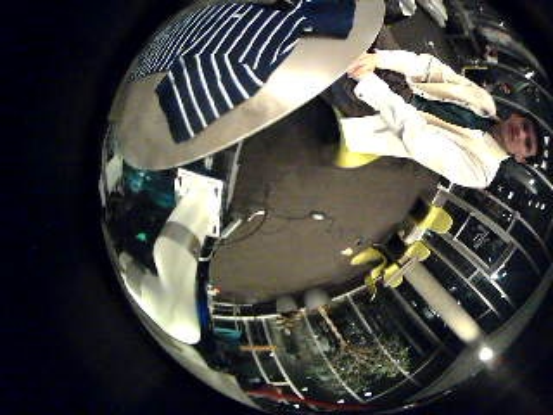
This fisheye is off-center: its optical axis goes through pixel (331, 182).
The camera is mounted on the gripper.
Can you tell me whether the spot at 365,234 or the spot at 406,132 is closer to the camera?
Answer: The spot at 406,132, by the look of it.
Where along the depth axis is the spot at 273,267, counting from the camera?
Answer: 147 cm from the camera.
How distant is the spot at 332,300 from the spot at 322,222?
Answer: Looks like 260 cm.
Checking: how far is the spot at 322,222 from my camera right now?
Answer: About 145 cm.
